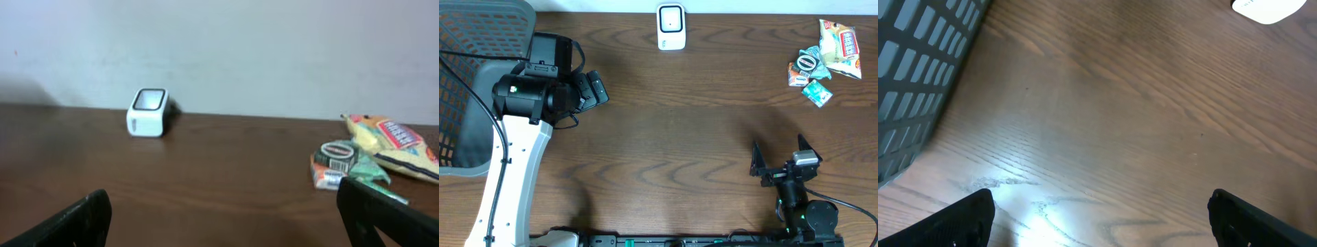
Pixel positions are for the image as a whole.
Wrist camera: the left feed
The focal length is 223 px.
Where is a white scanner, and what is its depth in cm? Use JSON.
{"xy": [148, 112], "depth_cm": 53.3}
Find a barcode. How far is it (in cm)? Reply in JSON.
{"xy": [337, 166], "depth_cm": 39.7}
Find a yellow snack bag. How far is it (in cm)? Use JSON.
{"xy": [396, 147], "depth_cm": 43.5}
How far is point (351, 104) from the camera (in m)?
0.613
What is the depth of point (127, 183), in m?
0.410
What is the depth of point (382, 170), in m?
0.404
